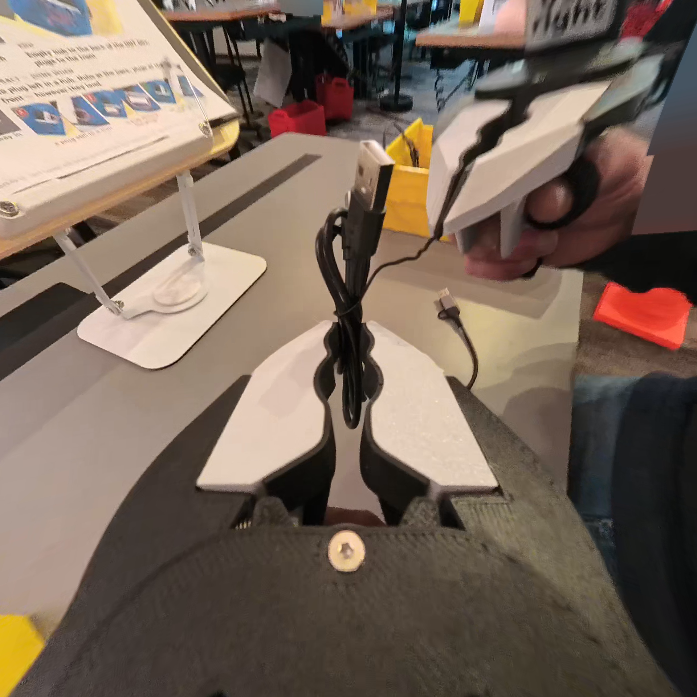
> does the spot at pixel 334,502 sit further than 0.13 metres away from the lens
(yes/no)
yes
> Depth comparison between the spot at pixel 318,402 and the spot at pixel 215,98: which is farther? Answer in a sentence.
The farther one is the spot at pixel 215,98.
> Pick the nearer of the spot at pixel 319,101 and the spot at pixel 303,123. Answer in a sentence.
It's the spot at pixel 303,123.
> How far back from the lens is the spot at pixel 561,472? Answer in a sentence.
That's 0.251 metres.
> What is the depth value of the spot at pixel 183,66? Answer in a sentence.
It's about 0.325 metres away.
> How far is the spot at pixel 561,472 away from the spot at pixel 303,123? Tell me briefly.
2.945 metres
